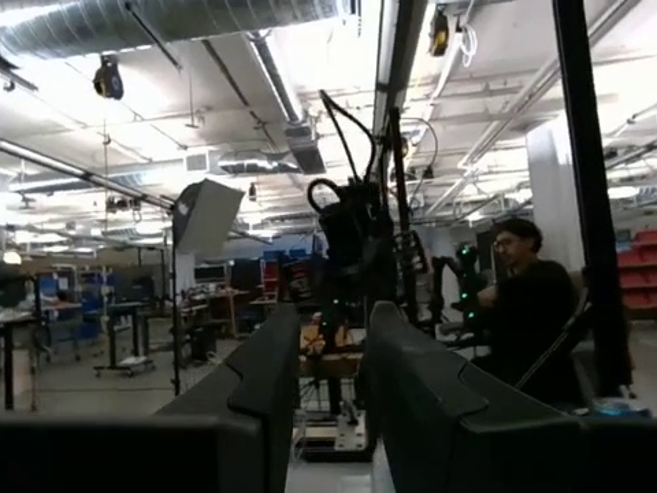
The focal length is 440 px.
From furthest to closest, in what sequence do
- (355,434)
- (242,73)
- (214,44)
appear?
(242,73) > (214,44) > (355,434)

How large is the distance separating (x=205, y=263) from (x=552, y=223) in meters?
3.744

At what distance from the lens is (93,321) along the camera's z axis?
5.160 meters

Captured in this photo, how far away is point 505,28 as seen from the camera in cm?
349.2

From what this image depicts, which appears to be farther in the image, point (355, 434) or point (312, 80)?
point (312, 80)

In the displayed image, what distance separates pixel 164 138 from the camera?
4709 mm

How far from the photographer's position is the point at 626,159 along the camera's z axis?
522.5 centimetres

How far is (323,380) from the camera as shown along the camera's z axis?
186.5 centimetres

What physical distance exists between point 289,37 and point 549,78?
234.4 cm

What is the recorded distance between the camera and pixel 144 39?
249.6 cm

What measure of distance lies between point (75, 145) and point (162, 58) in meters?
1.924

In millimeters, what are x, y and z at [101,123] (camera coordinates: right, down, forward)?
(-2254, -1218, 4249)

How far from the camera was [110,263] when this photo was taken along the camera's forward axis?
5239mm

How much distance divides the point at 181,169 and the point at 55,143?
1.348 m

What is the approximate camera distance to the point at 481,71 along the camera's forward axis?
403.0cm

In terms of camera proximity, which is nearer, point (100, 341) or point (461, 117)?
point (461, 117)

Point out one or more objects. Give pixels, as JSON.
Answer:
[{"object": "person", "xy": [529, 315]}]

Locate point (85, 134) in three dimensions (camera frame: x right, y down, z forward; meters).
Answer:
(-2.531, -1.162, 4.433)
